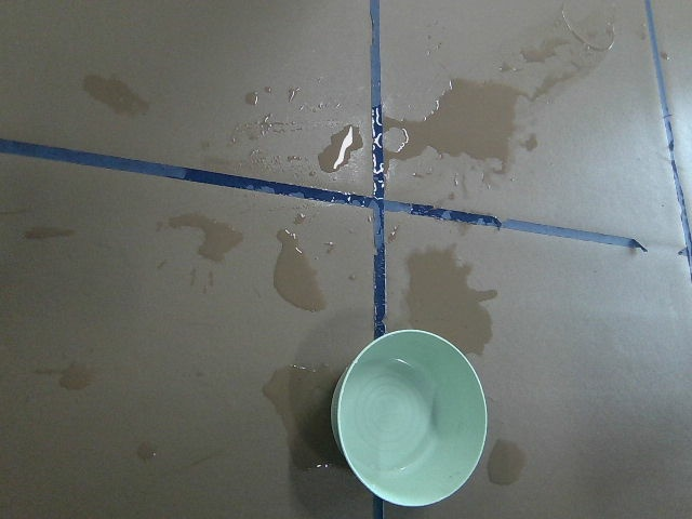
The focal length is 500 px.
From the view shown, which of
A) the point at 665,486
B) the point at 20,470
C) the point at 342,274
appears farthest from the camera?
the point at 665,486

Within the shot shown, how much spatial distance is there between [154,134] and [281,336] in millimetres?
180

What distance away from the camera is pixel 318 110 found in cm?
43.7

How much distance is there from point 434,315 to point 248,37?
0.937ft

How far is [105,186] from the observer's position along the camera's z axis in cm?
35.7

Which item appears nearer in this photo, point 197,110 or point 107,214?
point 107,214

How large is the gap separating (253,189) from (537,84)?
0.348 metres

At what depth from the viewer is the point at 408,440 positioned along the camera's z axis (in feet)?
1.287

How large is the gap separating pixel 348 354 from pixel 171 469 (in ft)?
0.487

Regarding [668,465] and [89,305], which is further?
[668,465]

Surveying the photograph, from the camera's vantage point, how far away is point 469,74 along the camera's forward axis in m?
0.514

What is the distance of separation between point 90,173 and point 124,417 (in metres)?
0.171

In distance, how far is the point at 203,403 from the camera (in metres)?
0.348

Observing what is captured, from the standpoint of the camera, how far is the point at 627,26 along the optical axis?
63.6cm

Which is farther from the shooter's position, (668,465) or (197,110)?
(668,465)

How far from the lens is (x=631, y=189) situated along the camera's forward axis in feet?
1.852

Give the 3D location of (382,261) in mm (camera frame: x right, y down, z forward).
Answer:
(30, -1, 426)

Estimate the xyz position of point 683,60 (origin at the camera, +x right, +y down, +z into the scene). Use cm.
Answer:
(45.0, -27.0, 66.6)

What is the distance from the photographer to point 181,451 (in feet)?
1.101

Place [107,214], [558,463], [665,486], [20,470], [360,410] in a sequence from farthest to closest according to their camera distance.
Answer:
[665,486]
[558,463]
[360,410]
[107,214]
[20,470]

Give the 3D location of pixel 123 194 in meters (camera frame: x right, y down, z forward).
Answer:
(-0.160, -0.049, 0.361)

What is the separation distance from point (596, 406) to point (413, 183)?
27.1cm

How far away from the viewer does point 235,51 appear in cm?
42.1
